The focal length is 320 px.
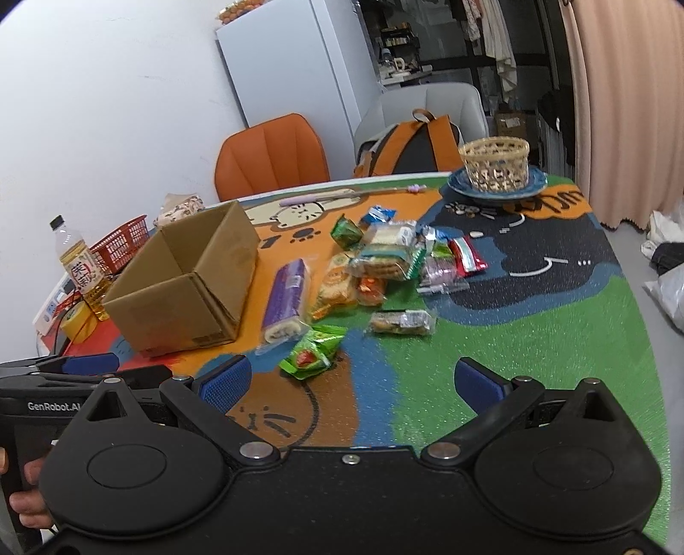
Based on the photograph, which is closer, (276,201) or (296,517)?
(296,517)

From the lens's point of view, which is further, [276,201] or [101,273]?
[276,201]

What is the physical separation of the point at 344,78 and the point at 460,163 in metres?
0.653

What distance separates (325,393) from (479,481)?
0.229 meters

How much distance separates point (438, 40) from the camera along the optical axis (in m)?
2.444

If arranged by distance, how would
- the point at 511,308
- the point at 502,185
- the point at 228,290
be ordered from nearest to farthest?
the point at 511,308 → the point at 228,290 → the point at 502,185

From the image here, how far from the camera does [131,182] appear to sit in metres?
0.865

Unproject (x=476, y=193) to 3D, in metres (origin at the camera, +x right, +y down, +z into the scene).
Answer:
(0.181, -0.127, 0.424)

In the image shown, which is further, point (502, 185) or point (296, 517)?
point (502, 185)

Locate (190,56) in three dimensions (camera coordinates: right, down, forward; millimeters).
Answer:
(-679, -950, 969)

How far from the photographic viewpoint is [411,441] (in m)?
0.206

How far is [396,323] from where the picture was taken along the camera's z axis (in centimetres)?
28.3

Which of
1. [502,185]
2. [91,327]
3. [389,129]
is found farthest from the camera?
[389,129]

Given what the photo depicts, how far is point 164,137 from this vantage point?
95.7 centimetres

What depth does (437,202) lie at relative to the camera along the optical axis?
497 mm

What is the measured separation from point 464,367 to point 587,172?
172.7 centimetres

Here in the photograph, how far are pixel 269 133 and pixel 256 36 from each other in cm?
46.0

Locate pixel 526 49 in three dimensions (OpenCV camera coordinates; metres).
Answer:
(1.684, -2.237, 2.107)

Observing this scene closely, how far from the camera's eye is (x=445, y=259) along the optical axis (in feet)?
1.093

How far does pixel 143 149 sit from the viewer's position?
2.913ft

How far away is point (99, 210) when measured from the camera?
2.503ft

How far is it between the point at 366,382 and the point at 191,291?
0.191 m

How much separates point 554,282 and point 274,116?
131.8 centimetres
